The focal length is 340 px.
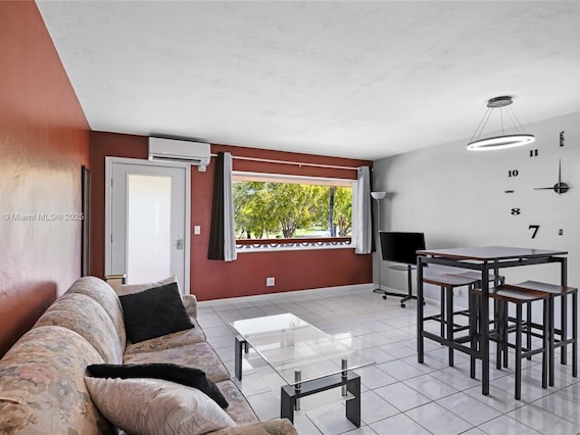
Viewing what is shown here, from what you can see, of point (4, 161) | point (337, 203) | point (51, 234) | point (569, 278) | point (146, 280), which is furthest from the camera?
point (337, 203)

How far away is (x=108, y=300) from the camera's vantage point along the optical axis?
2.24 meters

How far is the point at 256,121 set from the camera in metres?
3.76

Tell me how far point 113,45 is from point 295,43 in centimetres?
114

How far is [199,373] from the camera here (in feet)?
4.31

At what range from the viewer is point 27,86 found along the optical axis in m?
1.55

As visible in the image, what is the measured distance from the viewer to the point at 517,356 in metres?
2.51

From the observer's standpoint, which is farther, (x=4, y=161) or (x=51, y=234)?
(x=51, y=234)

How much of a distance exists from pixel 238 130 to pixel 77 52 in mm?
2113

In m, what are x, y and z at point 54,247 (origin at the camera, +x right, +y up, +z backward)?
(-1.54, -0.20, -2.17)

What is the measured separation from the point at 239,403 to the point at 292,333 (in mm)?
1250

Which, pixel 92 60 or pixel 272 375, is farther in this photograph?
pixel 272 375

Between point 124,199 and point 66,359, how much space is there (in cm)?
358

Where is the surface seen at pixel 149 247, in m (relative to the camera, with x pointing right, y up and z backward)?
(-1.90, -0.41, -4.52)

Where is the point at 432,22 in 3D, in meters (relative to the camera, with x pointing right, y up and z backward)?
(0.79, 1.09, -1.92)

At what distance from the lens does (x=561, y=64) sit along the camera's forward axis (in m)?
2.46

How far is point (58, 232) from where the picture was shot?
2.29 m

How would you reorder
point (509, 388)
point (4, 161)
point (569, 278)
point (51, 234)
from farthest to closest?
point (569, 278) → point (509, 388) → point (51, 234) → point (4, 161)

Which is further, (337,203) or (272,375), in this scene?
(337,203)

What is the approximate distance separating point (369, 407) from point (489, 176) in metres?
3.39

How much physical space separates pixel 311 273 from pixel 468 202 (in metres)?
2.57

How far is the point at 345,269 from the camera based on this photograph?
19.8ft

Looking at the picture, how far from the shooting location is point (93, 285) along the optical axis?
2.25 m
